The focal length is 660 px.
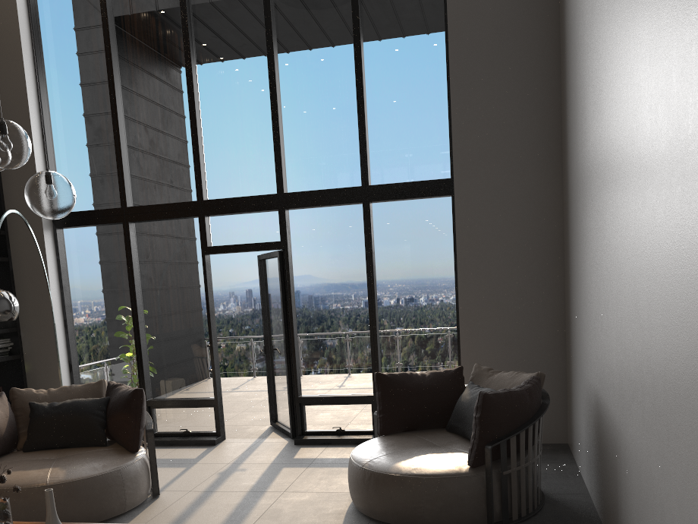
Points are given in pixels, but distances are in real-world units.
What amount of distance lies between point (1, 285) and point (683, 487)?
7008 millimetres

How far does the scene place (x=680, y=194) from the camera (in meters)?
2.29

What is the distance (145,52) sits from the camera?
7204 mm

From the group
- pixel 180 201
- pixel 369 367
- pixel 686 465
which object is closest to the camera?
pixel 686 465

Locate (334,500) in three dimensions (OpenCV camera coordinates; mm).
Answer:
(-107, 1768, 4772)

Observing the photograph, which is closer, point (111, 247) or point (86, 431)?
point (86, 431)

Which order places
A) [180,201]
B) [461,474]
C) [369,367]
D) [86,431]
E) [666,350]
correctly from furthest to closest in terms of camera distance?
[180,201], [369,367], [86,431], [461,474], [666,350]

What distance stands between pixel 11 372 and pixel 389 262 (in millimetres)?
4290

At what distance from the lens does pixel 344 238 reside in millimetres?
6738

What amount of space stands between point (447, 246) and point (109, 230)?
11.8ft

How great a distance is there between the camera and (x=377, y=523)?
424 centimetres

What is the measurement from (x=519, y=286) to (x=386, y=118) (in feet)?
6.76

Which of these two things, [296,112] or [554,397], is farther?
[296,112]

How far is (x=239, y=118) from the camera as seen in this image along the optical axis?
698cm

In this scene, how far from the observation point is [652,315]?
8.80 feet

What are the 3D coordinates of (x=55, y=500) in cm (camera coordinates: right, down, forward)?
(-201, 162, 439)

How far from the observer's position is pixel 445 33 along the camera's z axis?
6.45m

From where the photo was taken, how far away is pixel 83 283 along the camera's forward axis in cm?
735

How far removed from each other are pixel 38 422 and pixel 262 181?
3125 mm

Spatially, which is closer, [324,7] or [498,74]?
[498,74]

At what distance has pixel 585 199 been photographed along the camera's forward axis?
4.62 m

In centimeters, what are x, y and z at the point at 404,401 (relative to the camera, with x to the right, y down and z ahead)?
(44, 108, 510)

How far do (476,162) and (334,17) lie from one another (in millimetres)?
1994
